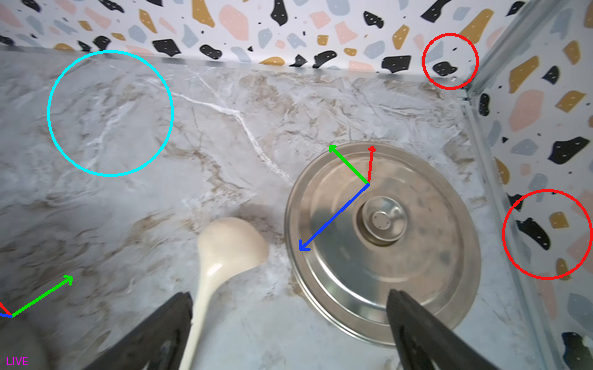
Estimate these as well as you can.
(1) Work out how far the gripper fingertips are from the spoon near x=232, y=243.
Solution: The fingertips are 13.7 cm from the spoon near x=232, y=243.
